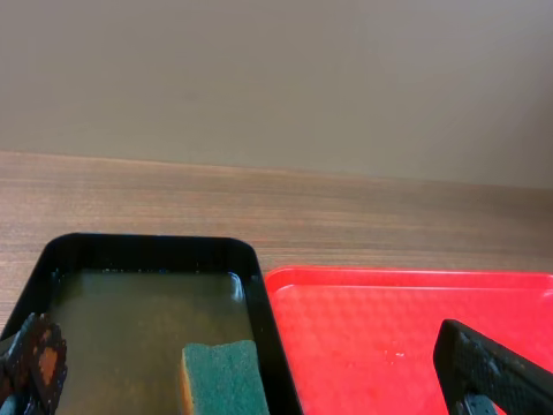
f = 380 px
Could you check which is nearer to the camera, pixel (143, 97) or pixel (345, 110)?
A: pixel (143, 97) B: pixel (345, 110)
A: pixel (143, 97)
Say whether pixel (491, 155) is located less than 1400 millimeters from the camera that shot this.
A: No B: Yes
B: Yes
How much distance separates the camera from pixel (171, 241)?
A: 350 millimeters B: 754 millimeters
A: 350 millimeters
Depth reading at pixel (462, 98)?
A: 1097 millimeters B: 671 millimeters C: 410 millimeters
B: 671 millimeters
